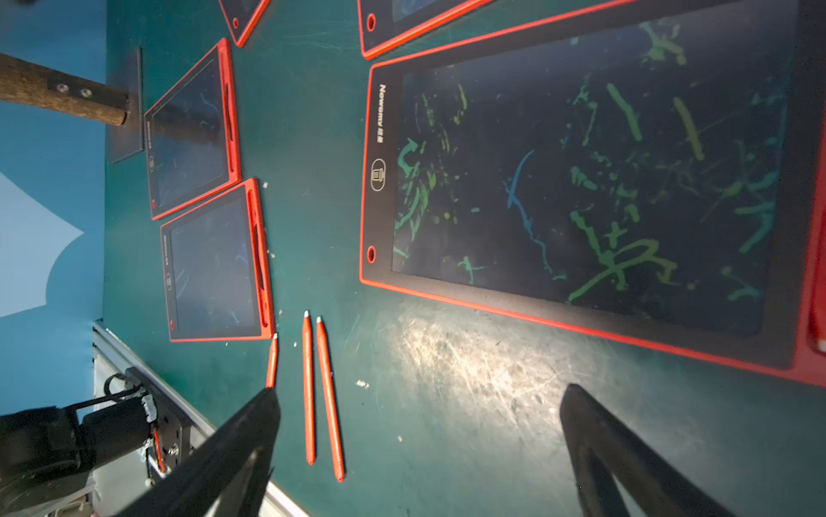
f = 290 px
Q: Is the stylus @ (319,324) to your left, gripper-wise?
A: Yep.
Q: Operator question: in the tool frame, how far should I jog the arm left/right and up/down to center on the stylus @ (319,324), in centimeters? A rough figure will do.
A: Left 8 centimeters and down 7 centimeters.
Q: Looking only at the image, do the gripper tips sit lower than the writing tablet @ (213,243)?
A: Yep.
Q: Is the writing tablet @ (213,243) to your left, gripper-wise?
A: Yep.
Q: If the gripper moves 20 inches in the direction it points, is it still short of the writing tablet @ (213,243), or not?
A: Nope.
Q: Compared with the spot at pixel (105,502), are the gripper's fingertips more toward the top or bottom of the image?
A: Top.
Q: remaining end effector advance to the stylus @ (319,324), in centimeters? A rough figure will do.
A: 12 centimeters.
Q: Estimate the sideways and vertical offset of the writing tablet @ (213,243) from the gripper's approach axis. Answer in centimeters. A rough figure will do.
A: Left 23 centimeters and down 6 centimeters.
